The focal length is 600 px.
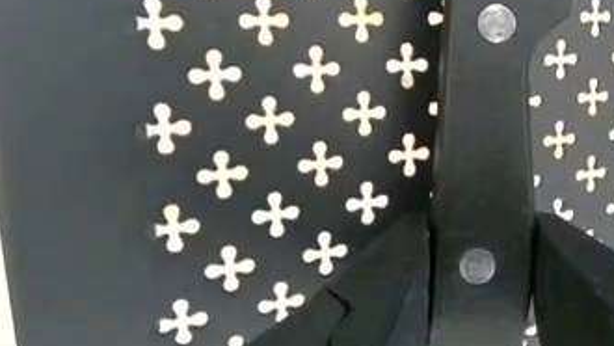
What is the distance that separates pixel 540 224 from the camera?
0.313 feet

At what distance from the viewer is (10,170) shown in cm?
9.5

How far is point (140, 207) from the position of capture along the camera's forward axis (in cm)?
9.8

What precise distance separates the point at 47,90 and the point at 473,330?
75mm

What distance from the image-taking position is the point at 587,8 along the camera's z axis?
10.8cm

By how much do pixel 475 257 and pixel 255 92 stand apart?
0.146ft

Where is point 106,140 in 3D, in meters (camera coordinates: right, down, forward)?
(-0.029, -0.005, 0.095)

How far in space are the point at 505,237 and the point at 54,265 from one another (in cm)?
6.9

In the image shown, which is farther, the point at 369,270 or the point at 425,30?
the point at 425,30

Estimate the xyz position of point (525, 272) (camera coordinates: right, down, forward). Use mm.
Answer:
(37, 17, 97)

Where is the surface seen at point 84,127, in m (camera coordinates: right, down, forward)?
(-0.031, -0.007, 0.094)

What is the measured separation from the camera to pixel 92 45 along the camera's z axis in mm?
92

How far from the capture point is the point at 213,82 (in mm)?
96

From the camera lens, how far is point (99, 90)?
93 millimetres

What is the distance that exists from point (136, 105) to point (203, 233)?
22 mm

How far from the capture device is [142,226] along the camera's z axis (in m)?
0.10

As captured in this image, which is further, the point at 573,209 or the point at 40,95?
the point at 573,209

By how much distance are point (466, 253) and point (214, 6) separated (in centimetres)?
5.6

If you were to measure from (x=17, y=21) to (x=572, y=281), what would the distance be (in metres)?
0.08

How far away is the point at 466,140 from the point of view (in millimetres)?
95
